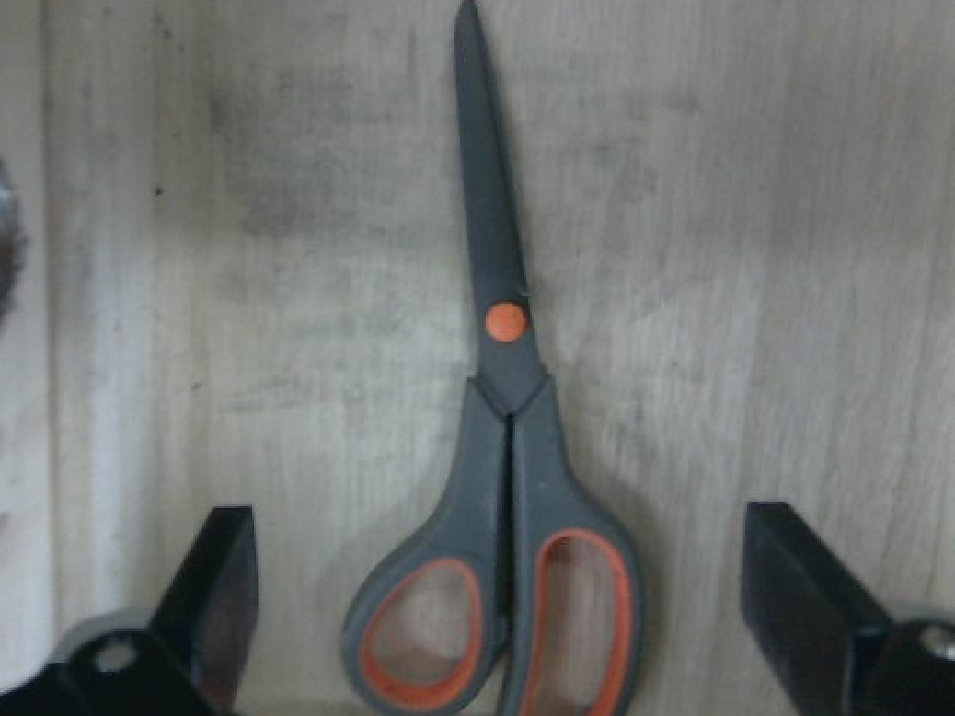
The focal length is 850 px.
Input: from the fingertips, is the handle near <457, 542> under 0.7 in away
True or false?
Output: false
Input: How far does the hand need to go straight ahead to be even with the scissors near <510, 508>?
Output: 4.0 cm
